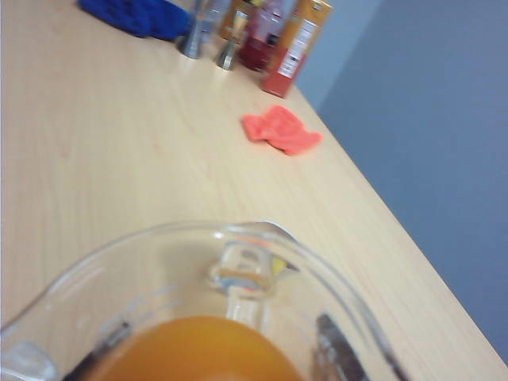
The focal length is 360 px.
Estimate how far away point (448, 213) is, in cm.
164.5
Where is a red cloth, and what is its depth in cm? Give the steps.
Pixel: (279, 127)
Edges: (244, 115), (318, 142)
Span in pixels = √((318 − 244)² + (142 − 115)²) = 79 px
Physical span ≈ 17.0 cm
Depth = focal length × physical span / span in pixels = 360 × 17.0 / 79 = 77.5 cm
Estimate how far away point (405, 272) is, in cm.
59.6
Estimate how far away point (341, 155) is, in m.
0.813
